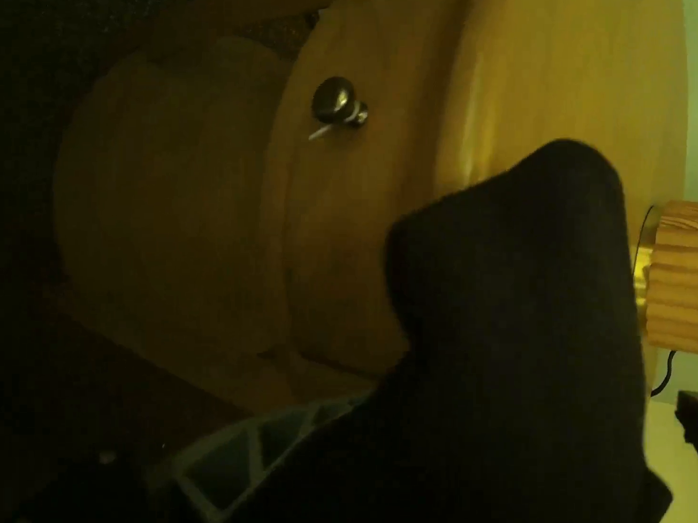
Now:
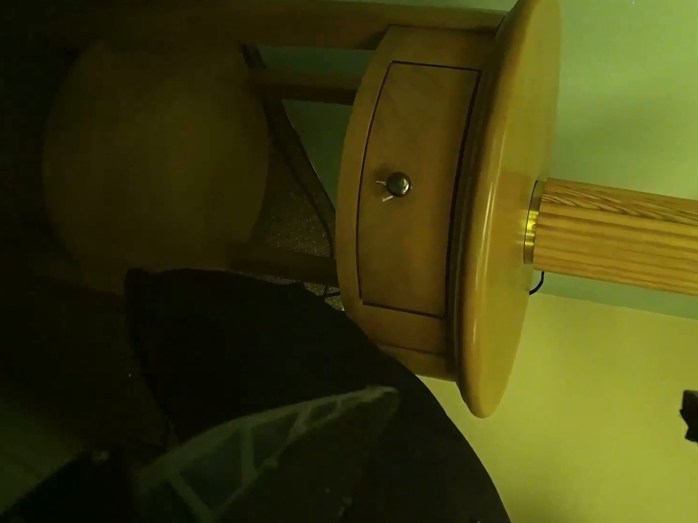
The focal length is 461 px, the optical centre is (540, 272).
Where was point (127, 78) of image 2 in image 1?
[168, 95]
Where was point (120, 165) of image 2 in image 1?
[146, 190]
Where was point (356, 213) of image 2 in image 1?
[286, 178]
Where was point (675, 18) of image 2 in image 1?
out of view
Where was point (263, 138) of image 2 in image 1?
hidden
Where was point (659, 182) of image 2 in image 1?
out of view
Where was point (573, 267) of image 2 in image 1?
out of view
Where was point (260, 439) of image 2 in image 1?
on the gripper
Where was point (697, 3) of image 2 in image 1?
out of view
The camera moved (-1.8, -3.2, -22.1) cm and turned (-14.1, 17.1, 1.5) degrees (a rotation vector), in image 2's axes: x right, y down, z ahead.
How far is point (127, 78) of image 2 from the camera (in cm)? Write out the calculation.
In image 1: (168, 95)
Lens distortion: too large to triangulate
Estimated depth: about 46.8 cm
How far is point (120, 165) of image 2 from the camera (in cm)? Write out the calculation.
In image 1: (146, 190)
Lens distortion: too large to triangulate
Estimated depth: about 48.3 cm
